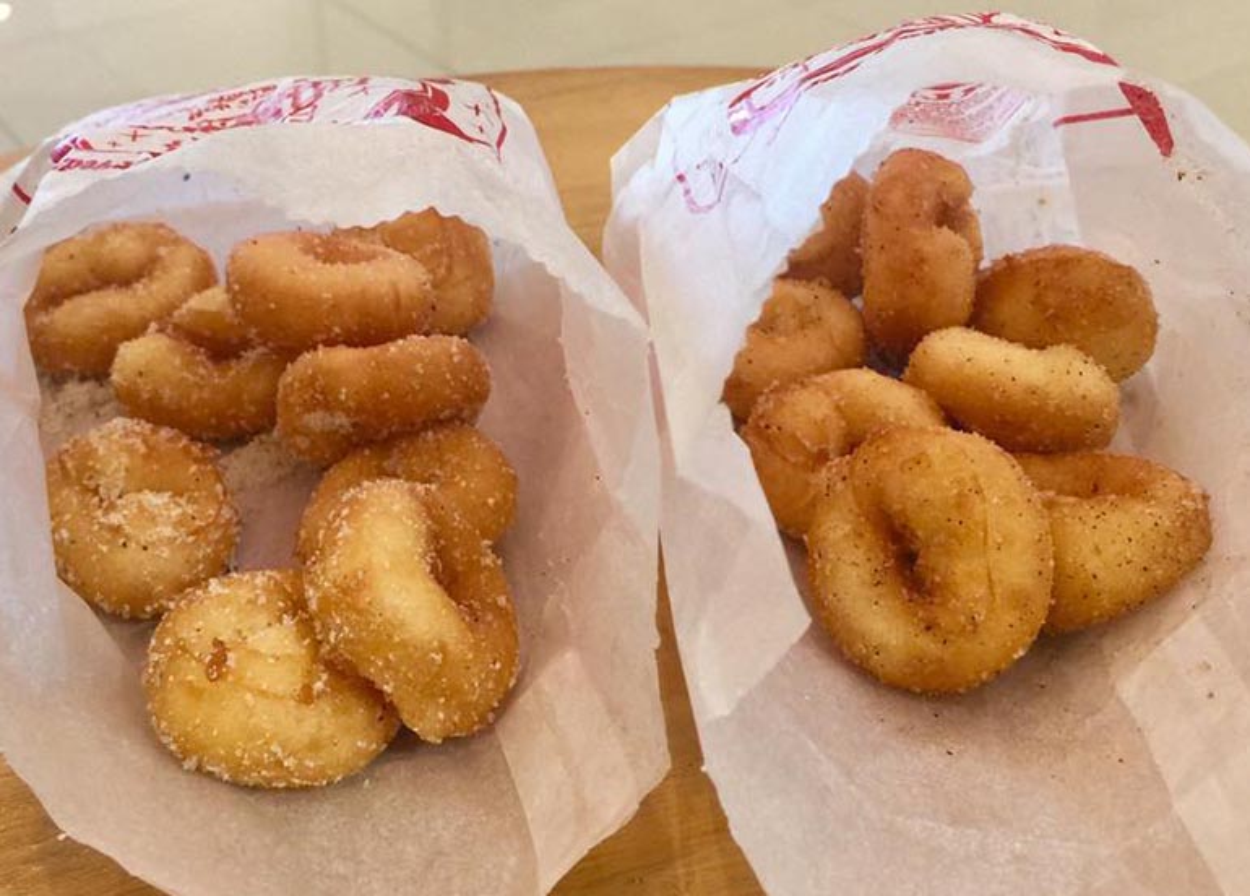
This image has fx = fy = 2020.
[request] Guess how far the mini donut at pixel [416, 609] is from the lens.
[reply] I'd say 35.2 cm.
